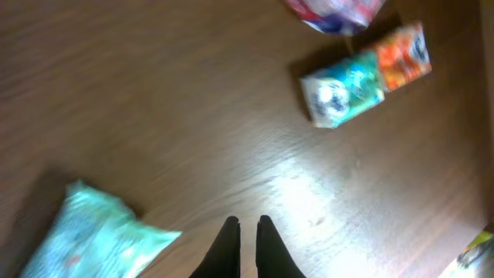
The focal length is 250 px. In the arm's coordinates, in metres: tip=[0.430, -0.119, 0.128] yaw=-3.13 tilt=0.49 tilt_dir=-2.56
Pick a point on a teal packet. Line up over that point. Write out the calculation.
Teal packet: pixel (343, 91)
Spot straight below the gripper: (180, 153)
Gap right in the image ≈ 0.154 m
Gap up in the image ≈ 0.055 m
Image right, in the arm's axes = (cos(yaw), sin(yaw)) = (cos(-3.13), sin(-3.13)) = (-1.000, -0.012)
Image up, in the arm's axes = (-sin(yaw), cos(yaw)) = (0.012, -1.000)
Move = gap right × image right + gap up × image up = 0.154 × (-1.000, -0.012) + 0.055 × (0.012, -1.000) = (-0.153, -0.057) m
Target = tip + move = (0.430, -0.119) + (-0.153, -0.057) = (0.277, -0.176) m
Length of the move = √((-0.153)² + (-0.057)²) = 0.163 m
Already lined up (within 0.02 m)? 0.163 ≥ 0.02, so no
